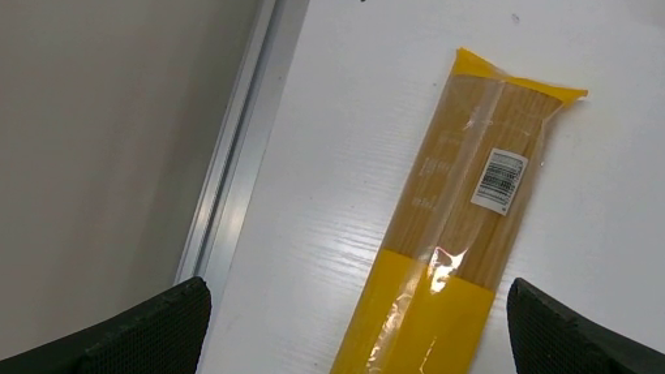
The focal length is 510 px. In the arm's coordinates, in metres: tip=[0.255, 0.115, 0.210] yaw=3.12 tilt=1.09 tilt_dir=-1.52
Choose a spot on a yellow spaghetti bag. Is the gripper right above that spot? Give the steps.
Yellow spaghetti bag: at (399, 369)
Going straight down, the gripper lands at: (403, 308)
Offset right in the image: about -0.003 m
Offset up in the image: about -0.036 m
Image right, in the arm's axes = (cos(yaw), sin(yaw)) = (cos(3.12), sin(3.12)) = (-1.000, 0.022)
Image up, in the arm's axes = (-sin(yaw), cos(yaw)) = (-0.022, -1.000)
Move = offset right * image right + offset up * image up = -0.003 * (-1.000, 0.022) + (-0.036) * (-0.022, -1.000) = (0.004, 0.036) m
New position = tip + move = (0.255, 0.115) + (0.004, 0.036) = (0.259, 0.151) m
Distance to move = sqrt(0.004^2 + 0.036^2) = 0.036 m
Lined up (within 0.02 m)? 0.036 >= 0.02, so no
